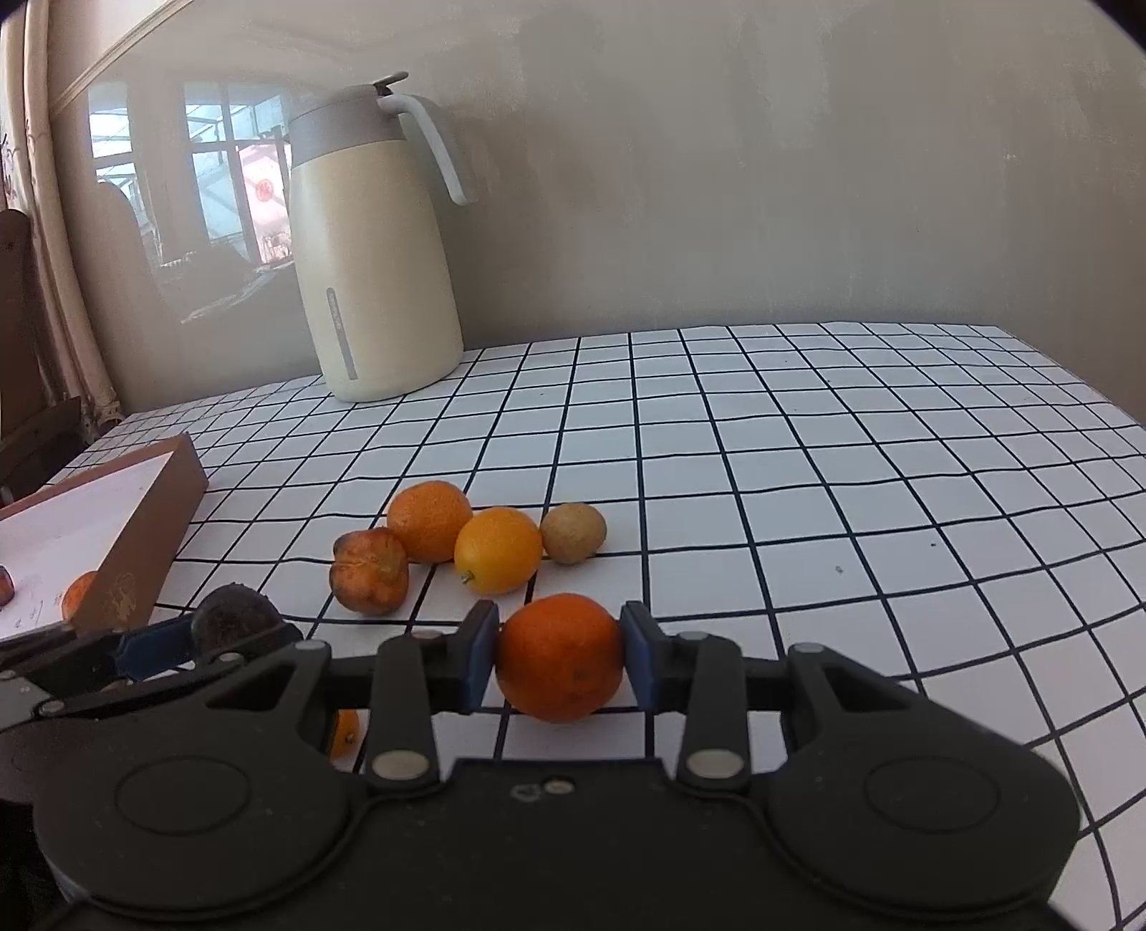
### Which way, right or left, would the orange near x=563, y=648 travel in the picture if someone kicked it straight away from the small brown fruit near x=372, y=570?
right

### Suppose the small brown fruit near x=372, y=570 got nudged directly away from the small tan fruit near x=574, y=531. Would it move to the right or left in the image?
left

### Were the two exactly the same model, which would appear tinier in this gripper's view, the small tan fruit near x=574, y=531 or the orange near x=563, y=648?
the small tan fruit

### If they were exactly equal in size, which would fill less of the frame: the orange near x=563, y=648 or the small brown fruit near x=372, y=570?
the small brown fruit

